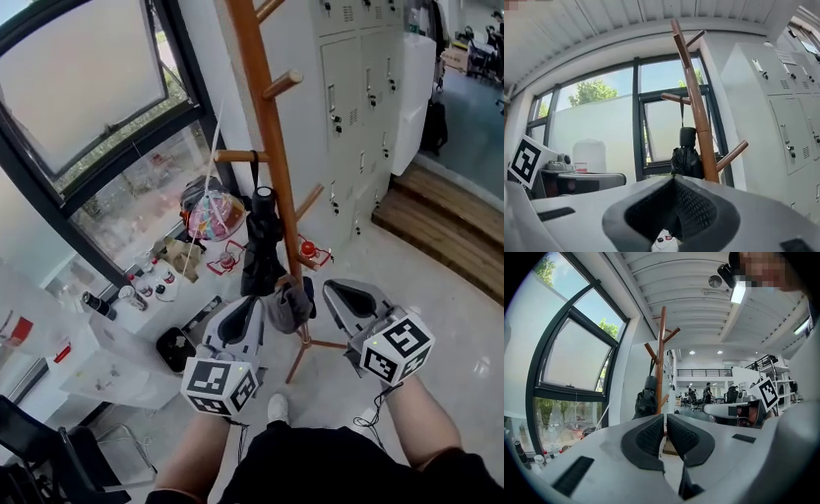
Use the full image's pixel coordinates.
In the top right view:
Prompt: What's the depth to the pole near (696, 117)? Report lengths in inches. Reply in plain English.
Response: The camera sees the pole near (696, 117) at a depth of 10.2 in.

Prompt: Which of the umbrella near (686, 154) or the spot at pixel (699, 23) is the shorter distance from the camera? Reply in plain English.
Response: In the depth comparison of the umbrella near (686, 154) and the spot at pixel (699, 23), the closer one is the umbrella near (686, 154).

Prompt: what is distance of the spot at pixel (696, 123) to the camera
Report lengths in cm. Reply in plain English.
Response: From the lens, the spot at pixel (696, 123) is about 25.9 cm away.

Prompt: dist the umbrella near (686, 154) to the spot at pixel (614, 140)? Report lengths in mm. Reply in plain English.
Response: From the umbrella near (686, 154) to the spot at pixel (614, 140) it is 1223 mm.

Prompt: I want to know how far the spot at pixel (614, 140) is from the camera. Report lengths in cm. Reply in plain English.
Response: The distance between the lens and the spot at pixel (614, 140) is 129.4 cm.

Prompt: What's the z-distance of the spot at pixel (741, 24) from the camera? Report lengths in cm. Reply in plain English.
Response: The estimated depth of the spot at pixel (741, 24) from the camera is 102.8 cm.

